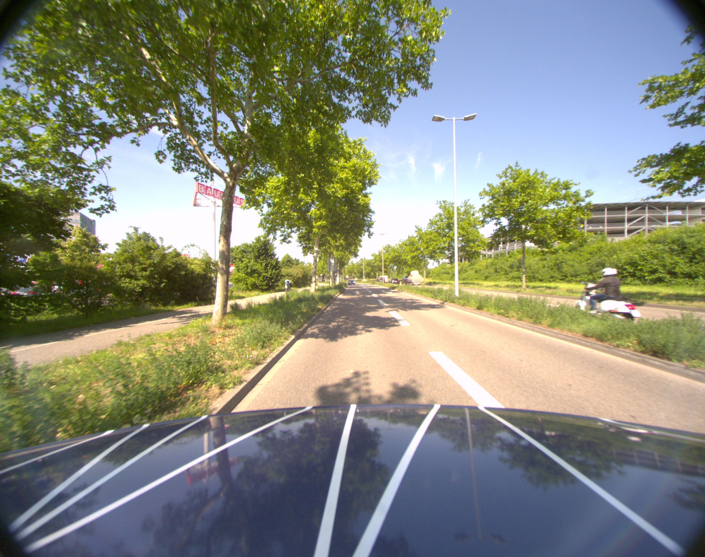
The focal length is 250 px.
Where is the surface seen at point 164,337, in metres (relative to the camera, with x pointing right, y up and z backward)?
(-5.36, -1.58, -7.01)

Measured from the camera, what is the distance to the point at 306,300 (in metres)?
14.3

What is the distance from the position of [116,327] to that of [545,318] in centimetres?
1422

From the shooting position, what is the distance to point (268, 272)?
2810 cm

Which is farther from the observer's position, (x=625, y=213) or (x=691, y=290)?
(x=625, y=213)

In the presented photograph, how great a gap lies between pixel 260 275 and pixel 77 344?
67.4 ft

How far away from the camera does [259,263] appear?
28354 mm

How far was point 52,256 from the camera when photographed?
7.93 meters

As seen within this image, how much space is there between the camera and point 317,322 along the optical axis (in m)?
9.18

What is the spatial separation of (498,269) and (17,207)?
53525mm

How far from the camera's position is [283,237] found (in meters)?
24.1

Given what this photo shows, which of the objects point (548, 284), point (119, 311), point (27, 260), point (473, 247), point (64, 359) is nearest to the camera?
point (64, 359)

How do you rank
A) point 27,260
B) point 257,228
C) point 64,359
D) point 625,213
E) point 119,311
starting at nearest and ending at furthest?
point 64,359 < point 27,260 < point 119,311 < point 257,228 < point 625,213

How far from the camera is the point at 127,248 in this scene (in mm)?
12912

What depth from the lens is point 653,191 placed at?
349 inches

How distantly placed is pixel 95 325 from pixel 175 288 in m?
5.09

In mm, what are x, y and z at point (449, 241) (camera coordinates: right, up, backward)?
(14302, 5982, -37039)

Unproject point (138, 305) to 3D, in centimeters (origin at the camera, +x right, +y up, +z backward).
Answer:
(-1145, -129, -1316)

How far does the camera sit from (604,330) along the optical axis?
5606 millimetres

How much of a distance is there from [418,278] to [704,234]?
2912cm

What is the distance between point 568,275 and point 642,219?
79307 mm

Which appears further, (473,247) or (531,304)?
(473,247)
